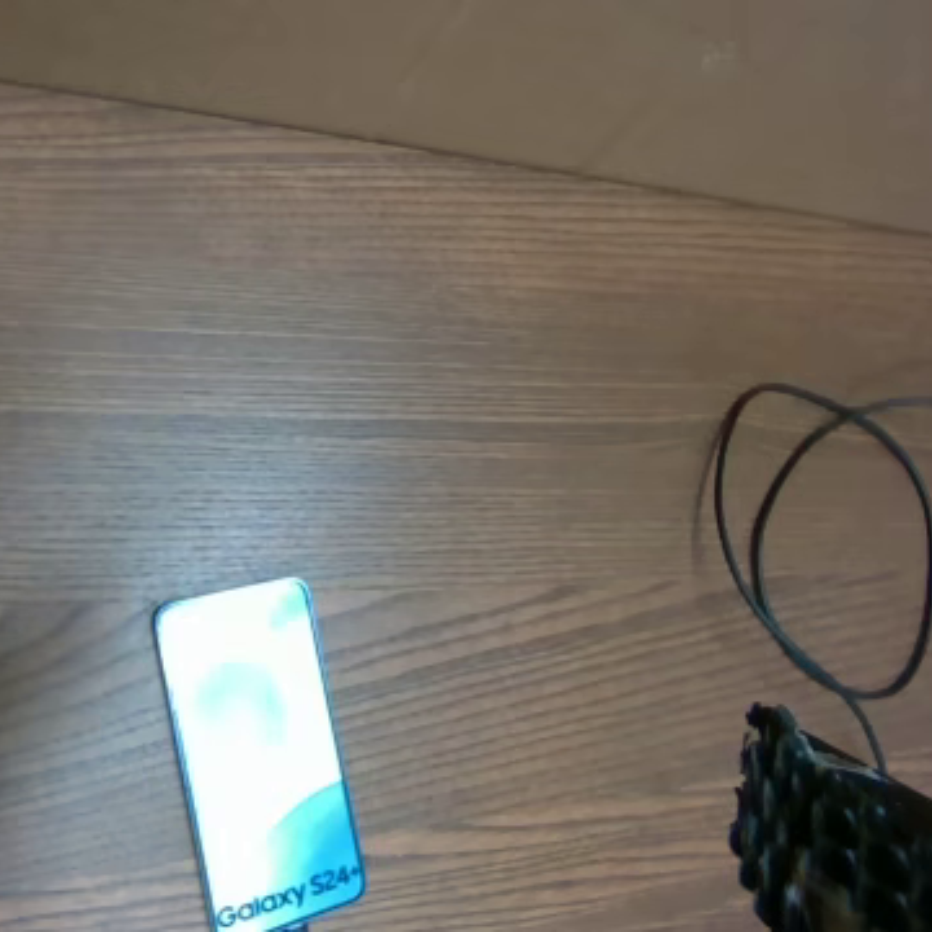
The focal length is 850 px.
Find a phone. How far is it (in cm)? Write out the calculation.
Position in the image: (236, 638)
Edges: (181, 773), (334, 744)
Apparent size = sqrt((334 - 181)**2 + (773 - 744)**2) = 156 px
Physical size ~ 7.3 cm
Distance from the camera = focal length * physical size / apparent size = 850 * 7.3 / 156 = 39.8 cm
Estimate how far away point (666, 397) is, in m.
0.533
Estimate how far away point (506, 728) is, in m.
0.457
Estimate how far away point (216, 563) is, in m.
0.414
